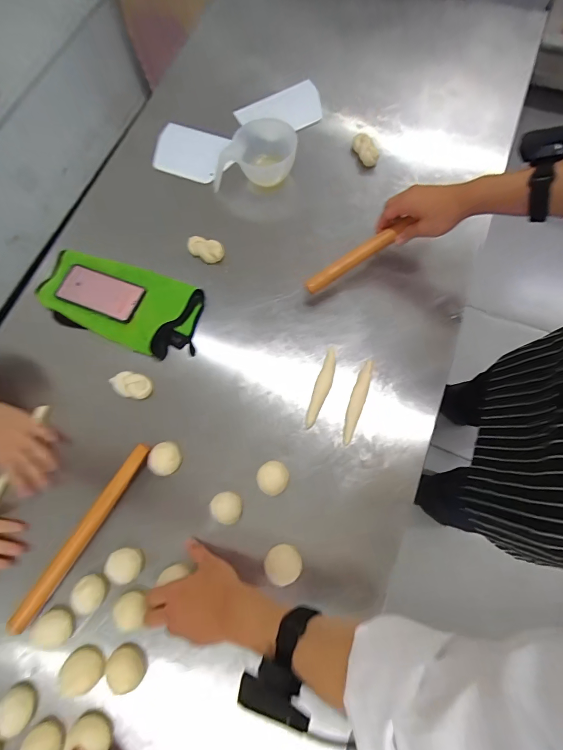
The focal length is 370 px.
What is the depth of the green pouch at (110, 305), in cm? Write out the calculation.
Opposite edges: (35, 291), (194, 347)
True size ≈ 30.7 cm
Size in the image = √((194 - 35)² + (347 - 291)²) = 169 px
Distance = focal length × true size / size in the image = 370 × 30.7 / 169 = 67.2 cm
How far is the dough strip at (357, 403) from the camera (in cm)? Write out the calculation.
Opposite edges: (369, 360), (344, 445)
True size ≈ 14.5 cm
Size in the image = √((369 - 344)² + (445 - 360)²) = 89 px
Distance = focal length × true size / size in the image = 370 × 14.5 / 89 = 60.3 cm
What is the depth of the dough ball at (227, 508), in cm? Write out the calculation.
Opposite edges: (227, 491), (226, 525)
True size ≈ 5.2 cm
Size in the image = √((227 - 226)² + (525 - 491)²) = 34 px
Distance = focal length × true size / size in the image = 370 × 5.2 / 34 = 56.6 cm
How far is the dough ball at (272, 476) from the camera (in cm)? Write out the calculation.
Opposite edges: (272, 460), (272, 496)
True size ≈ 5.5 cm
Size in the image = 496 - 460 = 36 px
Distance = focal length × true size / size in the image = 370 × 5.5 / 36 = 56.5 cm
